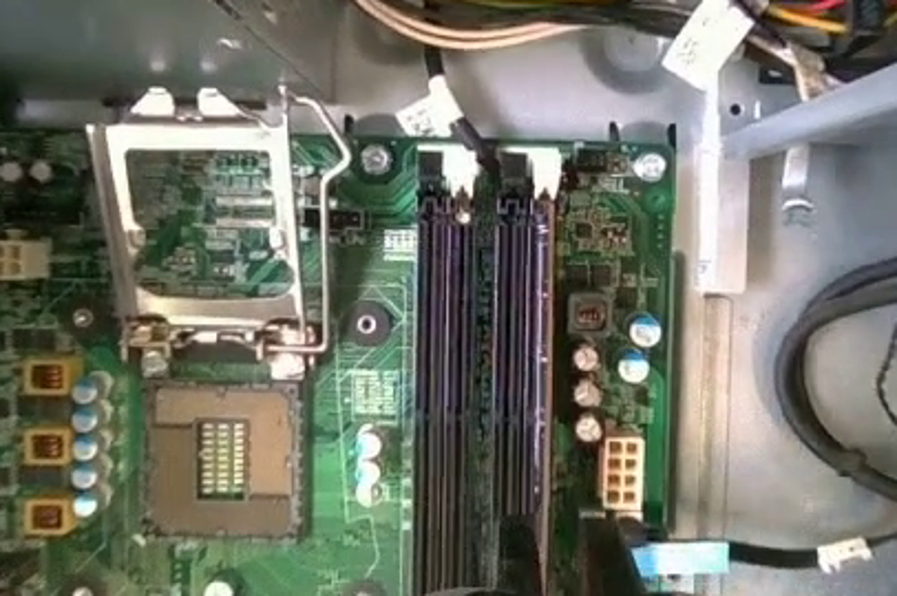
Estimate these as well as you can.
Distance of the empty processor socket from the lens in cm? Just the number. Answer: 23.0
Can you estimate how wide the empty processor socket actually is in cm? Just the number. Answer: 3.9
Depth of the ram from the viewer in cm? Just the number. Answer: 22.6
